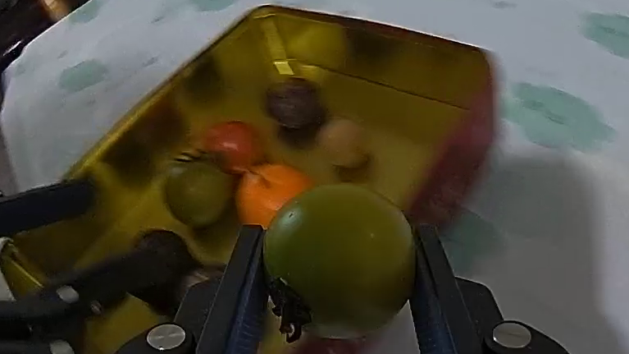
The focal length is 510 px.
If a spotlight sweeping sideways lit the red tomato at (234, 144) first and then the green tomato at (339, 244), which way was it moving, right or left?
Answer: right
If the green tomato at (339, 244) stays put and the red tomato at (234, 144) is nudged so they touch, which way is the red tomato at (234, 144) nudged, right or left, as the camera sees it?
Answer: right
A shout from the camera bounces off each object. Which of the green tomato at (339, 244) or the red tomato at (234, 144) sends its echo back slower?
Answer: the red tomato
If a lamp at the camera lit two equally pale objects, which would get less light, the green tomato at (339, 244) or the red tomato at (234, 144)?
Answer: the red tomato
